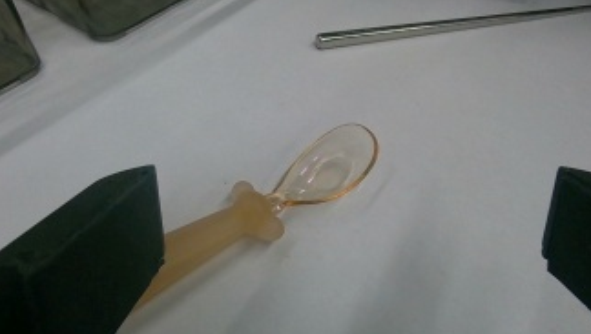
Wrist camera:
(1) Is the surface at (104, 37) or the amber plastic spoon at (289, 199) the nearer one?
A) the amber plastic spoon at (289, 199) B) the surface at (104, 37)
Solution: A
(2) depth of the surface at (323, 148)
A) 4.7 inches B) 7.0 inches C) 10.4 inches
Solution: B
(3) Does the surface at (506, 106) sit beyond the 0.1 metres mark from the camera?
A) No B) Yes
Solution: B
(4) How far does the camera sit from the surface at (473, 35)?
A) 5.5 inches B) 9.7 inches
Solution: B
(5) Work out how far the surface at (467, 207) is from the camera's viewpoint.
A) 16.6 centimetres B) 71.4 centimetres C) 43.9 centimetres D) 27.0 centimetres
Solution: A
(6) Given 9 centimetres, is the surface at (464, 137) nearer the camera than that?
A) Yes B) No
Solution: B
